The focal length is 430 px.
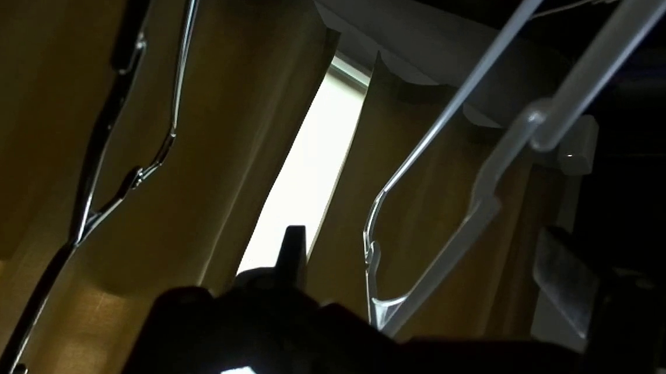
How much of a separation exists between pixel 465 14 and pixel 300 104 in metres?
0.68

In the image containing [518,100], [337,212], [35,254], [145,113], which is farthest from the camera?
[518,100]

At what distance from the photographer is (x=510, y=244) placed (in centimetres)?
140.9

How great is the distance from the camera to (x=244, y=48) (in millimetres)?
1187

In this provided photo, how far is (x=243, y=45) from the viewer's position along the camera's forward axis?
46.89 inches

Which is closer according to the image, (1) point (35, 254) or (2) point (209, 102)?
(1) point (35, 254)

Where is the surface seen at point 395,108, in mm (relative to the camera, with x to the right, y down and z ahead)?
(208, -262, 1420)

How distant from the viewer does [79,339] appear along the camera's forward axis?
33.96 inches

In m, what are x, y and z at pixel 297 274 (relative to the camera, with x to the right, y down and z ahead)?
(-0.011, 0.026, 0.127)

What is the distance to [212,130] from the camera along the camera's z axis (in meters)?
1.07

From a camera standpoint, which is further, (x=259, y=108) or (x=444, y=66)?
(x=444, y=66)

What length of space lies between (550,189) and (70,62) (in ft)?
5.17

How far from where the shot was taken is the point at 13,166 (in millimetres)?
873

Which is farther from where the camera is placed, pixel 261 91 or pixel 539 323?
pixel 539 323

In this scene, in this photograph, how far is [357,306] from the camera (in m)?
1.18

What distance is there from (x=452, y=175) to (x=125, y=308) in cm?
104.4

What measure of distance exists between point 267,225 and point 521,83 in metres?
1.07

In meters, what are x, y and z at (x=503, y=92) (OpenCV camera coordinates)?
(0.626, -0.345, 1.564)

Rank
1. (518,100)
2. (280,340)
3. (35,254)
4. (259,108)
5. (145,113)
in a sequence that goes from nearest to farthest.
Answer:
1. (280,340)
2. (35,254)
3. (145,113)
4. (259,108)
5. (518,100)

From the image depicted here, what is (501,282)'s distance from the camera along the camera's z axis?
142.8cm

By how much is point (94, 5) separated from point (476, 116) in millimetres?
1232

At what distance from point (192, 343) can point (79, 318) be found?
0.94m

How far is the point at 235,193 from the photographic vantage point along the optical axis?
3.421 ft
